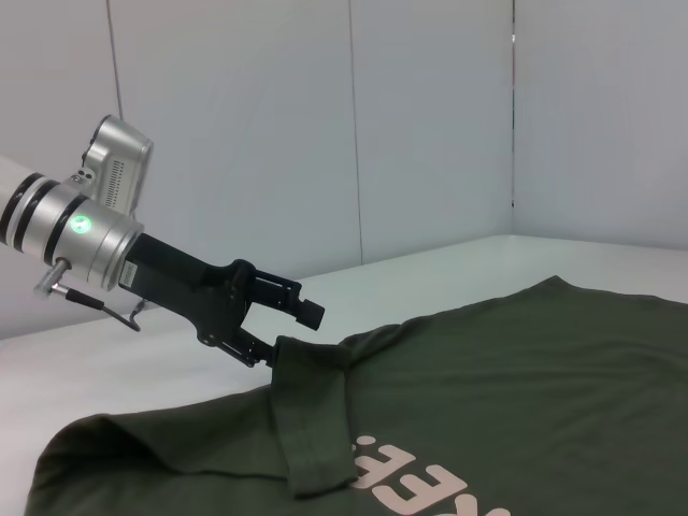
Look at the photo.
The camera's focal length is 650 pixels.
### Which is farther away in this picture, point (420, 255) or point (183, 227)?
point (420, 255)

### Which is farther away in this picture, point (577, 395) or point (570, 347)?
point (570, 347)

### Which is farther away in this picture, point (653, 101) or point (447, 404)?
point (653, 101)

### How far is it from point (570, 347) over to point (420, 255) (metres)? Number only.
0.56

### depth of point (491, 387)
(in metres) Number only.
0.54

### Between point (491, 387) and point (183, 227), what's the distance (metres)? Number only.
0.55

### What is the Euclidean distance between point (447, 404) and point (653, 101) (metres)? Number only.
0.81

